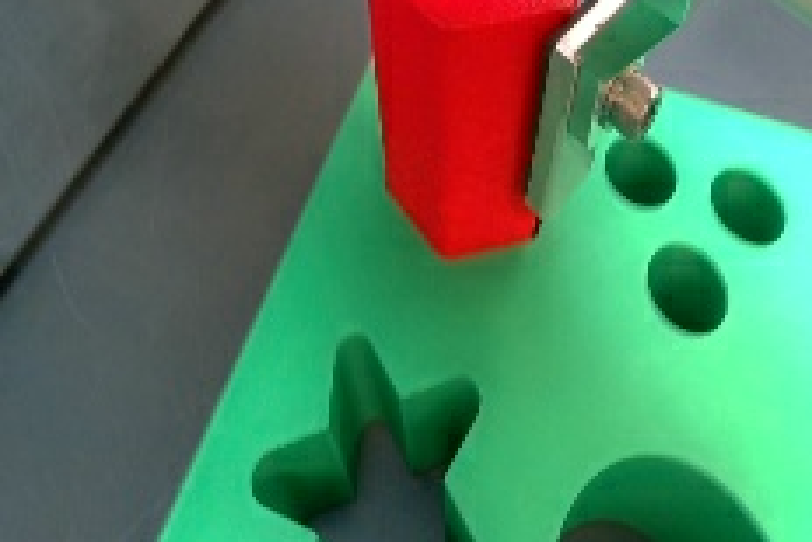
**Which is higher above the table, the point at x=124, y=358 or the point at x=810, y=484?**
The point at x=810, y=484

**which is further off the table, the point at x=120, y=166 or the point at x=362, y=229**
The point at x=362, y=229

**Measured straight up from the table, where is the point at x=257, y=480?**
Approx. 41 mm

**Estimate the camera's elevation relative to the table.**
Approx. 180 mm

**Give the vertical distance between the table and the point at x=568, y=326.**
Approx. 48 mm

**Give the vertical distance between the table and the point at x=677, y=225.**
Approx. 43 mm

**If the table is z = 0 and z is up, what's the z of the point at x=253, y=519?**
Approx. 45 mm

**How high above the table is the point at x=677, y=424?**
Approx. 47 mm

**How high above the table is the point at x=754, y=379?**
Approx. 42 mm

